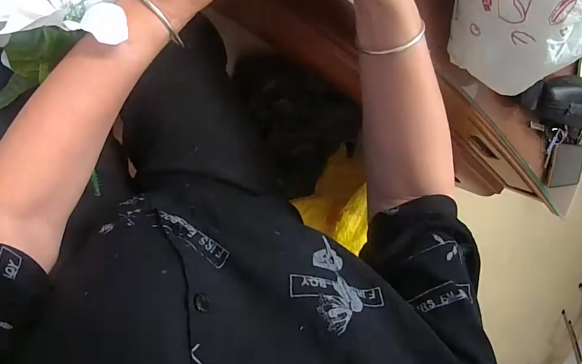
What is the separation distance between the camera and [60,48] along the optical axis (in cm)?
22.3

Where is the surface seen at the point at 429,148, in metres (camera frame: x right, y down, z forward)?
(0.120, -0.024, 0.300)

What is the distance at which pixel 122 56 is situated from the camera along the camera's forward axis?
224mm

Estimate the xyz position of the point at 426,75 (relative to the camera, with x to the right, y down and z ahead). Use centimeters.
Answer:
(11.3, -7.9, 27.5)

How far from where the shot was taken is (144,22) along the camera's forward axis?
221 mm

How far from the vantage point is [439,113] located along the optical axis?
0.955ft

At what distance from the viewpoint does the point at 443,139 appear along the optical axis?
0.30 meters

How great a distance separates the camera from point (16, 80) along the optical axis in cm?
27.8

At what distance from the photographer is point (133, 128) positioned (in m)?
0.36

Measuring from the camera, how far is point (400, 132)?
30.2cm

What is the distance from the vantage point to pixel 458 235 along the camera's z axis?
0.29 meters
